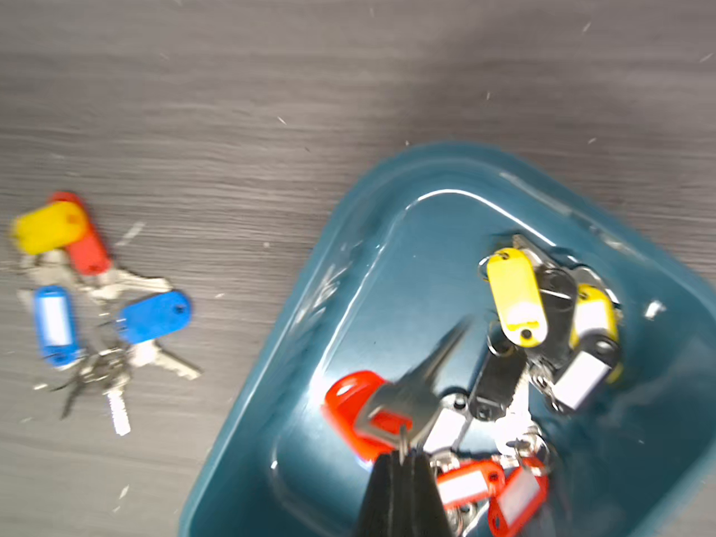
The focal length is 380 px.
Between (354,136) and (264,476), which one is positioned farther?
(264,476)

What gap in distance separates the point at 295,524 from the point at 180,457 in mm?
98

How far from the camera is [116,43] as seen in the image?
22.7 centimetres

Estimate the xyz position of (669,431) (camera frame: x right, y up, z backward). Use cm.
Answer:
(13.2, -6.5, -14.3)

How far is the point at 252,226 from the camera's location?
0.749 feet

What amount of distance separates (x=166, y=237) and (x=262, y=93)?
0.332 feet

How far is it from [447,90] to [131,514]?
35.0 centimetres

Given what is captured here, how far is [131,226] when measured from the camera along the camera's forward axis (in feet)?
0.82

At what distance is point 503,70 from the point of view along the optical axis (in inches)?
6.77

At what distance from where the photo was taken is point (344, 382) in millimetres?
227

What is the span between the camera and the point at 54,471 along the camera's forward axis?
1.054 feet

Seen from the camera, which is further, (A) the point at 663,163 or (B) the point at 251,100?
(B) the point at 251,100

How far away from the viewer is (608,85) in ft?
0.52

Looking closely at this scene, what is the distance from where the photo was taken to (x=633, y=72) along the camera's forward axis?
15.5 cm

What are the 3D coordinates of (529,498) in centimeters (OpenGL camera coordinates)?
(9.7, -12.0, -20.2)

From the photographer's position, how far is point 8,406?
0.32 m

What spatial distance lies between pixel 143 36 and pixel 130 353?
0.18 m

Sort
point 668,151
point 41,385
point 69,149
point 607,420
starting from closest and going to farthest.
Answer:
point 668,151 → point 607,420 → point 69,149 → point 41,385

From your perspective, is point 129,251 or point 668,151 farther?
point 129,251

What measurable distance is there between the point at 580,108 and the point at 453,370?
0.472 ft

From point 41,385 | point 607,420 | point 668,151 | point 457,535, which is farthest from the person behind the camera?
point 41,385

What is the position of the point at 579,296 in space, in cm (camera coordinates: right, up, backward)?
(11.2, -1.3, -17.5)

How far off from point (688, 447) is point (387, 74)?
0.20m
